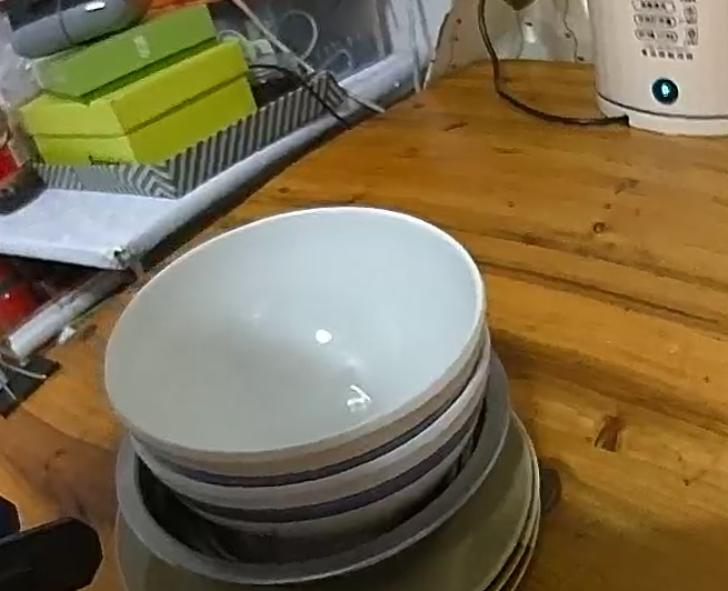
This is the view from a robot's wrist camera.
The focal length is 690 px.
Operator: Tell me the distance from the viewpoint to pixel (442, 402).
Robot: 6.5 inches
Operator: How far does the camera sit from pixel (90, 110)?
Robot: 23.4 inches
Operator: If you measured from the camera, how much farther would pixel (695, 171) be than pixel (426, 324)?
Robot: 9.0 inches
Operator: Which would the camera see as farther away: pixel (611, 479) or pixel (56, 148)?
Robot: Pixel (56, 148)
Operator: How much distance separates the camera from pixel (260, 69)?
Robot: 27.0 inches
